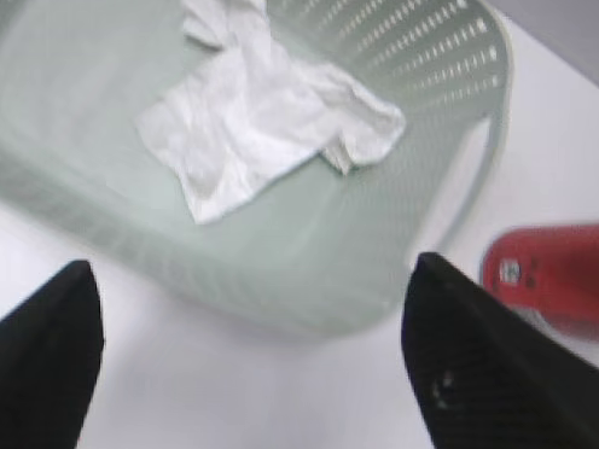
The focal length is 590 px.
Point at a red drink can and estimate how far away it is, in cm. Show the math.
Pixel: (575, 277)
Edge pixels: (564, 226), (564, 331)
Size in the image = 331 - 226 = 105 px
Real size ≈ 4.4 cm
Depth = focal length · real size / size in the image = 590 · 4.4 / 105 = 24.7 cm
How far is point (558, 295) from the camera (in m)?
0.246
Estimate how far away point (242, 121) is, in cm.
27.8
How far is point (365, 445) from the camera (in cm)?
28.3
